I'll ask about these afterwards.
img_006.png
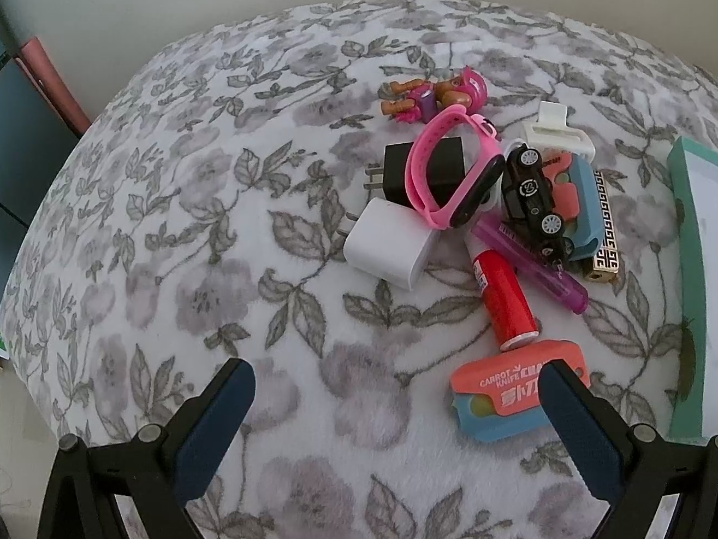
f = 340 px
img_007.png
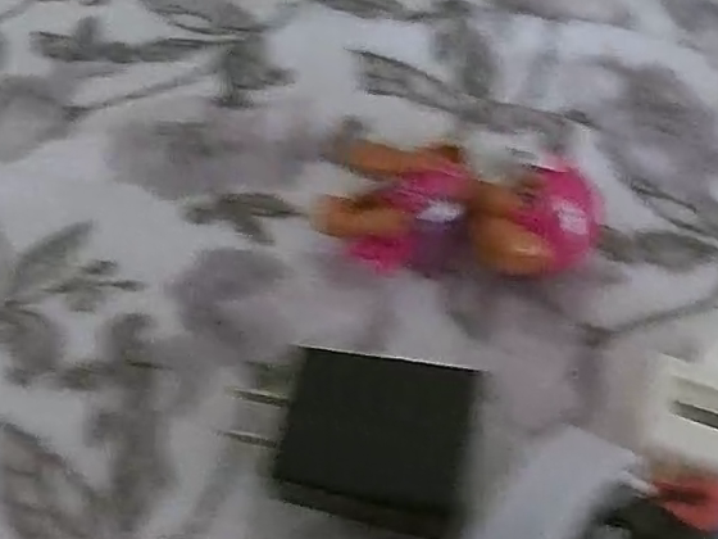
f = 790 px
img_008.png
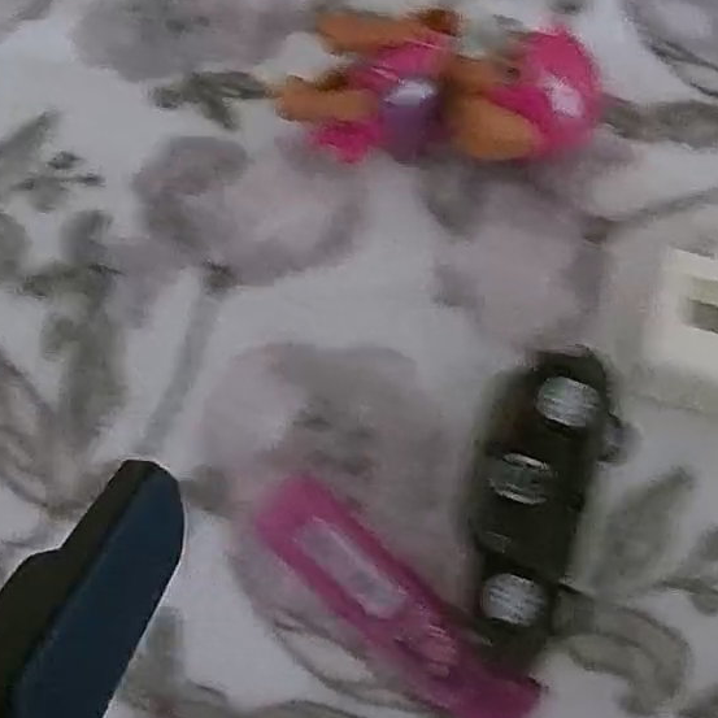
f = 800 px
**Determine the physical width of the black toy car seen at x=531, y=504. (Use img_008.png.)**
Approx. 26 mm

